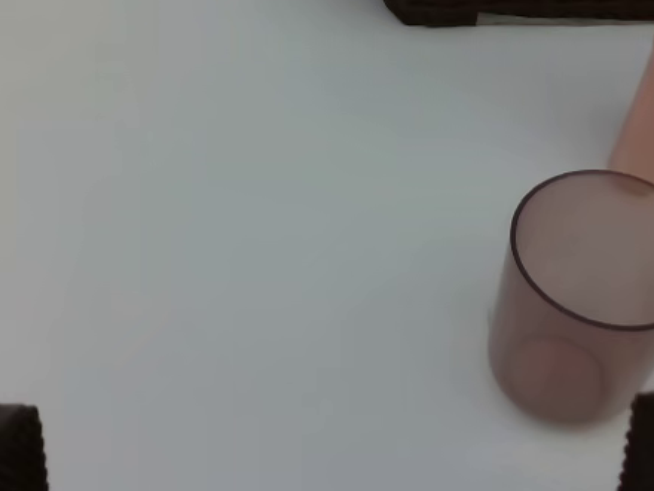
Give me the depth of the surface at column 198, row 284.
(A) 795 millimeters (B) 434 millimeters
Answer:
B
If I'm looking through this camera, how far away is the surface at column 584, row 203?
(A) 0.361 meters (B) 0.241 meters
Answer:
A
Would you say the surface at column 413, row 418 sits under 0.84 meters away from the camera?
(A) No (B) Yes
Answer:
B
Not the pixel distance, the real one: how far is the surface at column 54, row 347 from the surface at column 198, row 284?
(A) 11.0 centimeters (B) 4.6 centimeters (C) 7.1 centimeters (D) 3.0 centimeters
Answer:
C
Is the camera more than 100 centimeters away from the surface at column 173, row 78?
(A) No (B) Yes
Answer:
A
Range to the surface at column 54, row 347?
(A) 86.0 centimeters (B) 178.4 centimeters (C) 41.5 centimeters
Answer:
C
